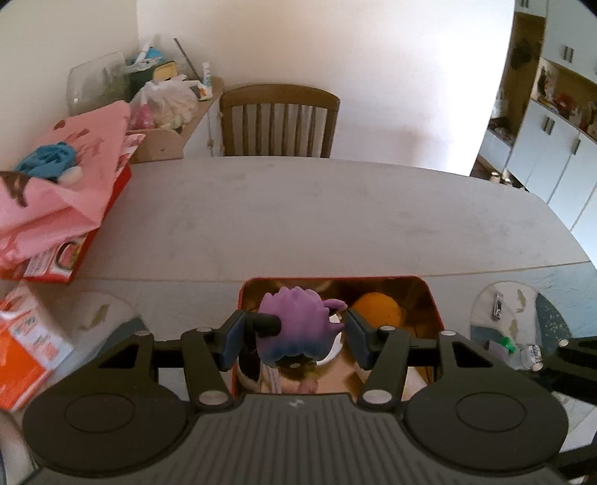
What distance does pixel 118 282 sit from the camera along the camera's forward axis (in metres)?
0.307

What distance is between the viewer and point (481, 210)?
47.7 cm

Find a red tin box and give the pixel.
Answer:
[435, 302]

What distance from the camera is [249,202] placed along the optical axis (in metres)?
0.436

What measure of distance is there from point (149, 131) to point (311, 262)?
0.435 m

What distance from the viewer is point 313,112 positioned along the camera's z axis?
1001 mm

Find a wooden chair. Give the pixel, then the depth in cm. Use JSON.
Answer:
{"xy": [280, 94], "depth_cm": 94.4}

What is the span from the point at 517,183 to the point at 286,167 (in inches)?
106.14

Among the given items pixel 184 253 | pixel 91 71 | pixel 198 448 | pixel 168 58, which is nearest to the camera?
pixel 198 448

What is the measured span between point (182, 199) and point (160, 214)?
0.155 feet

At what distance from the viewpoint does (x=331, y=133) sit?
1031 millimetres

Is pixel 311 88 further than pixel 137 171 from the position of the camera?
Yes

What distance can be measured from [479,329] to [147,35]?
131.9cm

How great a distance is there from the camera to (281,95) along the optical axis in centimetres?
94.9

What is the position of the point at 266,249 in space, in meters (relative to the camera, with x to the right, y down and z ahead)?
(-0.038, 0.000, 0.366)

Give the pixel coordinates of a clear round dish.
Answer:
(12, 446)

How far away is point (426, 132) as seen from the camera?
1.147 metres

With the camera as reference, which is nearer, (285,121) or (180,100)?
(180,100)

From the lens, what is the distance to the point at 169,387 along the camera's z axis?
0.226m

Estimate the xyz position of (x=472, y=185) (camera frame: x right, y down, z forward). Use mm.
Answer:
(411, -148, 546)

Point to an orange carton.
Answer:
[26, 351]
